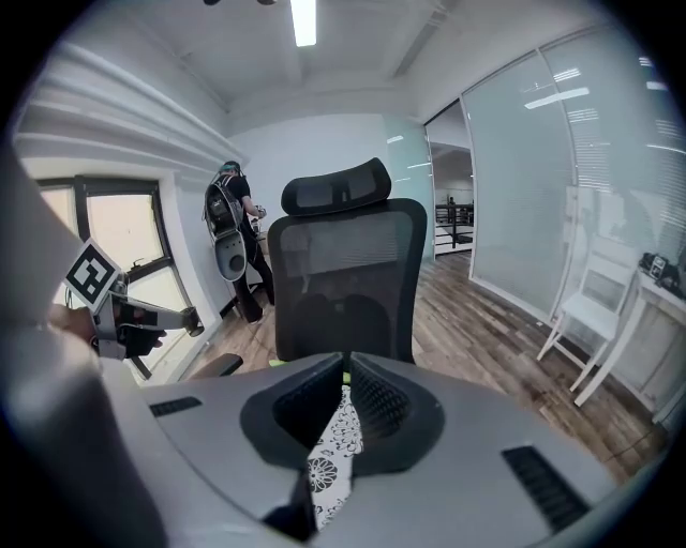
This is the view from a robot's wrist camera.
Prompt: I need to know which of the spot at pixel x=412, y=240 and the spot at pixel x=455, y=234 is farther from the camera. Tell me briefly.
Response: The spot at pixel x=455, y=234 sits farther back.

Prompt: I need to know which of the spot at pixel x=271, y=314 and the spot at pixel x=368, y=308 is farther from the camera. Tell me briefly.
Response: The spot at pixel x=271, y=314 sits farther back.

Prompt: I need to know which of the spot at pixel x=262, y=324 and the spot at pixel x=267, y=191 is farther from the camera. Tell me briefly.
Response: The spot at pixel x=267, y=191 sits farther back.

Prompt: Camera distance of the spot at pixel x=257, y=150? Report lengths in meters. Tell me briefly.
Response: The camera is 1.8 m from the spot at pixel x=257, y=150.

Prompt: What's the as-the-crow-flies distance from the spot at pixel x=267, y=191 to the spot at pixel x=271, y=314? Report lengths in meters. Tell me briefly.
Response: roughly 1.7 m

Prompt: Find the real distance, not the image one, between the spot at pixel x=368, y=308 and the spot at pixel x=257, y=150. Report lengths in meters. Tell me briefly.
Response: That's roughly 2.6 m.

